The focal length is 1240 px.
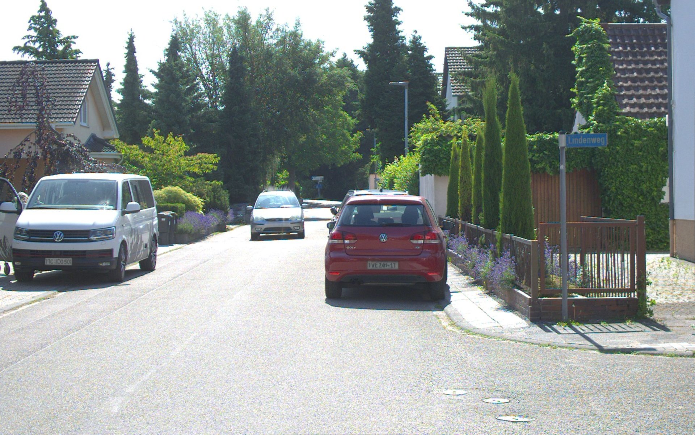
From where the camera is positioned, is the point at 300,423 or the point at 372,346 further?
the point at 372,346

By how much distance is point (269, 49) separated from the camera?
216ft

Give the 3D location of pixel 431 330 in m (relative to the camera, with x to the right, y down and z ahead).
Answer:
(0.98, 1.32, 14.10)

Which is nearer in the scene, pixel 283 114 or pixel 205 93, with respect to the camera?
pixel 205 93

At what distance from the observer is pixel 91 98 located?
4524 cm

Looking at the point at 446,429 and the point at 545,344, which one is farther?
the point at 545,344

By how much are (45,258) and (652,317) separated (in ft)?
36.6

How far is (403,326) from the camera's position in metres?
14.4

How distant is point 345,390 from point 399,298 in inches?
329

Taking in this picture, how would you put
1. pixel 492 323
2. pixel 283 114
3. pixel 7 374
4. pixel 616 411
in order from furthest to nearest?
pixel 283 114, pixel 492 323, pixel 7 374, pixel 616 411

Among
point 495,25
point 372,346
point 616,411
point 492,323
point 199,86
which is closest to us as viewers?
point 616,411

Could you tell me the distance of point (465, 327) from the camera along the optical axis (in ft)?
48.2

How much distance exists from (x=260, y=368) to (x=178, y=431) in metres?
2.93

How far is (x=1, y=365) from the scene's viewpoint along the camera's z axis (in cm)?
1166

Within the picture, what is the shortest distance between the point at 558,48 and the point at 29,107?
24299 millimetres

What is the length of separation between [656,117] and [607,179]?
1.82 metres

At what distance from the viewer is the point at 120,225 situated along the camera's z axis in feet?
70.5

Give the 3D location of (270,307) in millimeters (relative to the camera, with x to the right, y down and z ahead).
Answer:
(-991, 1240, 16452)

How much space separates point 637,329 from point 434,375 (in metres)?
3.92

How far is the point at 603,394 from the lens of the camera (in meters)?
9.47

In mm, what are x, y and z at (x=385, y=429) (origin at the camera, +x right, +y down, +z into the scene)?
(265, 1409, 8127)

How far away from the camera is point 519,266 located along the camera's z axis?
52.5 feet

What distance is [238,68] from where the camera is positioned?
63.7 m
